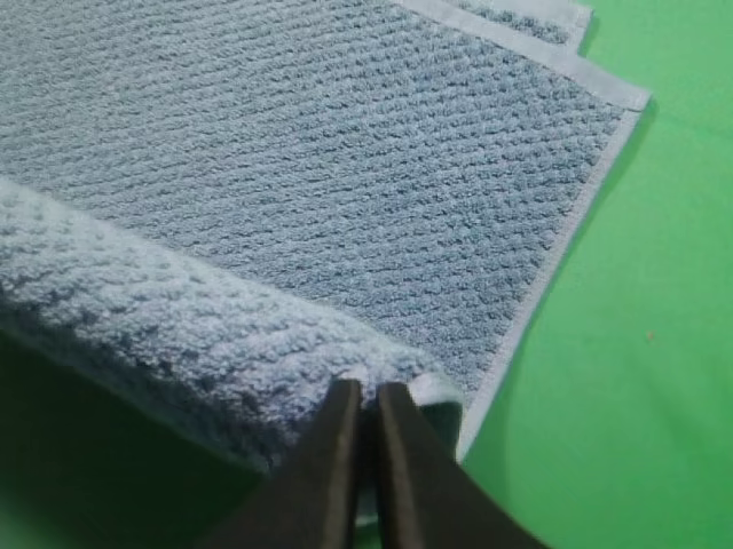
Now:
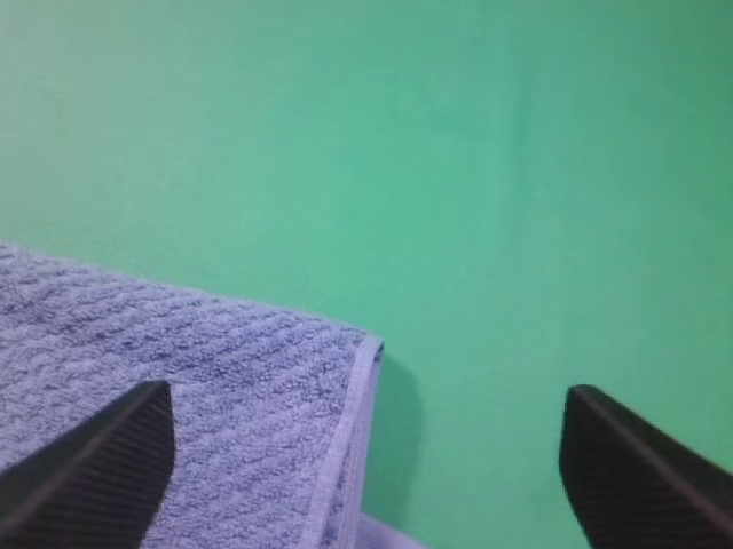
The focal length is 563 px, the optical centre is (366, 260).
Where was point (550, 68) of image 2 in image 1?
out of view
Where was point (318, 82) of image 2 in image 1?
out of view
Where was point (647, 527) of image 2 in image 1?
on the gripper
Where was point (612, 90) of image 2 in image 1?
out of view
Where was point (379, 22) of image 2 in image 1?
out of view
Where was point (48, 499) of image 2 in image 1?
on the gripper
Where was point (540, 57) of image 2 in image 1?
out of view
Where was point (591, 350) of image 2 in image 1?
out of view
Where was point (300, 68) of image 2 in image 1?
out of view
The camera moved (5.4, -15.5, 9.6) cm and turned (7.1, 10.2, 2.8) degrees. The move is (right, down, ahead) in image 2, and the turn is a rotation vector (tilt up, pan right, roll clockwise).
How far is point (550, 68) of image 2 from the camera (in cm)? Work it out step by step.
Same point in image 1: out of view, so can't triangulate
Depth by eye ~ 29.5 cm
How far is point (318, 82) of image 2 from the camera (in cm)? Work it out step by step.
Same point in image 1: out of view, so can't triangulate
Depth by eye ~ 28.8 cm
